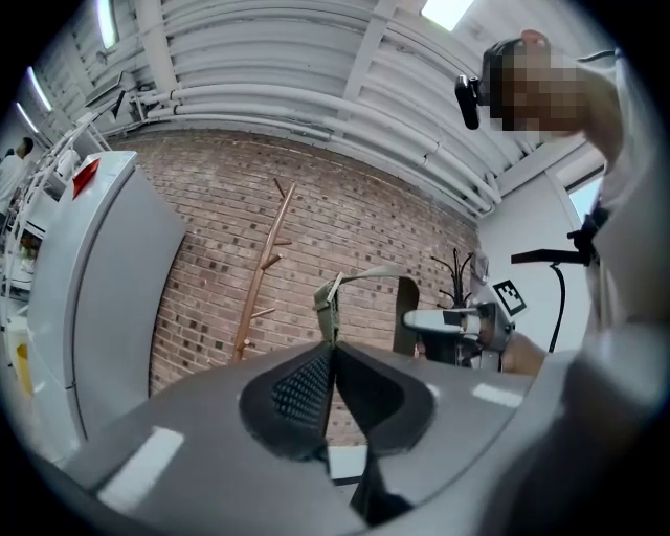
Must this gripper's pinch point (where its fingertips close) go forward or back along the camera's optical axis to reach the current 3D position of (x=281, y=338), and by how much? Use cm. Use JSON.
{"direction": "forward", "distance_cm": 66.4}

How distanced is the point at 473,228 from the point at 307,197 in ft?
6.49

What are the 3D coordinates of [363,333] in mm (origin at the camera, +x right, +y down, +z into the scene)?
(180, 387, 891)

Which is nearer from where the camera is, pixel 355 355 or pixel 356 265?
pixel 355 355

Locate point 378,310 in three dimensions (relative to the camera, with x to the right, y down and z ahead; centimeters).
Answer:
(28.1, 26.3, 94.9)

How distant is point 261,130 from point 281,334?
5.529 ft

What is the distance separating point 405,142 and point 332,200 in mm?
787

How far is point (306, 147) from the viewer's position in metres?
1.16

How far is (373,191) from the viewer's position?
119.7 centimetres

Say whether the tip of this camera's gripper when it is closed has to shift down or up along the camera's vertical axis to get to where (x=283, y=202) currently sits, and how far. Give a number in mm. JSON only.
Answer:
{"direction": "up", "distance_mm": 329}

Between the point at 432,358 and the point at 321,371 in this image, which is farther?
the point at 432,358

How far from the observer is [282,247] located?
895mm

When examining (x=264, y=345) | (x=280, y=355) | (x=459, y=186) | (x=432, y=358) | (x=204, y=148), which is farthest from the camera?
(x=459, y=186)

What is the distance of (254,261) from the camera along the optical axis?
83.6 centimetres

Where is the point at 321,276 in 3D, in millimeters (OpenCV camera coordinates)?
(-67, 49, 912)

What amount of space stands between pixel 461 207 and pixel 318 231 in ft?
5.93

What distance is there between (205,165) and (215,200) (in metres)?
0.40

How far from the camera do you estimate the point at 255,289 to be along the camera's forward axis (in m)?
0.50

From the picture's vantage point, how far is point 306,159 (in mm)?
1116

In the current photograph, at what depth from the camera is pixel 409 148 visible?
3.414 ft

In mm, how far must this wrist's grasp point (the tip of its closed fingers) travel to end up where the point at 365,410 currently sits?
49

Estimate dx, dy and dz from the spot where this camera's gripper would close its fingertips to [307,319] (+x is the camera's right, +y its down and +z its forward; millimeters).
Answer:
(-151, 227, 723)

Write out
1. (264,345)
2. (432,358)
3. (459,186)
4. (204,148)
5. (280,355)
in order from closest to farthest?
(280,355), (432,358), (264,345), (204,148), (459,186)

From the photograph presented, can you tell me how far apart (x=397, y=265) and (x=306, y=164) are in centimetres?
103.4

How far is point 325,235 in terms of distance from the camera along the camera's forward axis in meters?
0.98

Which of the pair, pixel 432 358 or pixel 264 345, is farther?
pixel 264 345

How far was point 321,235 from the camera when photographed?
3.205 feet
